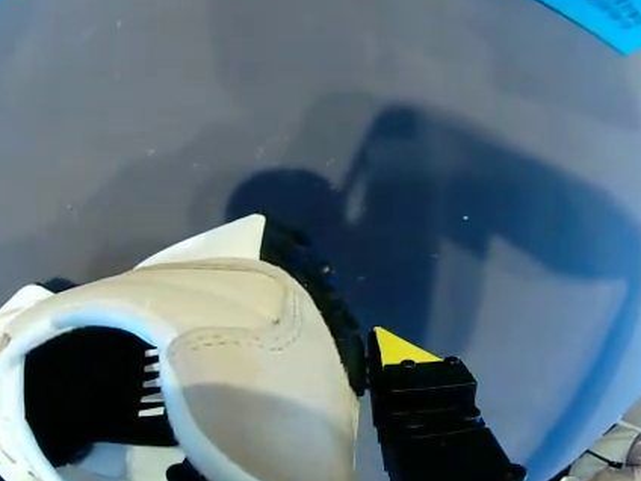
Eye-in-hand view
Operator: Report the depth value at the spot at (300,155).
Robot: Approximately 18.5cm.
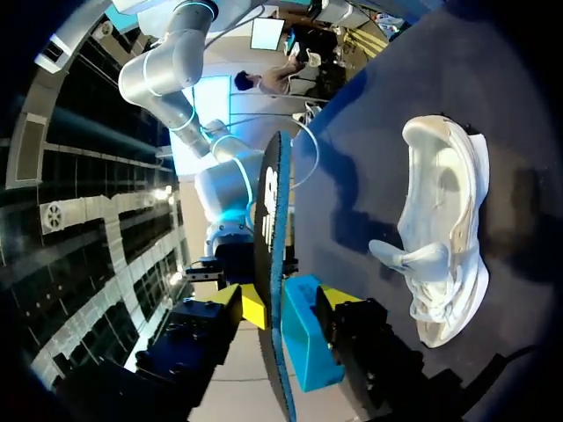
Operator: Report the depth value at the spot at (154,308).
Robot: Approximately 449.8cm.
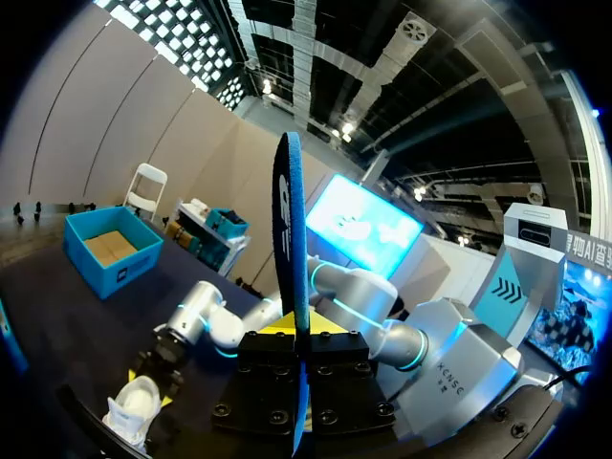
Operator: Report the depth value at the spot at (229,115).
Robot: Approximately 228.8cm.
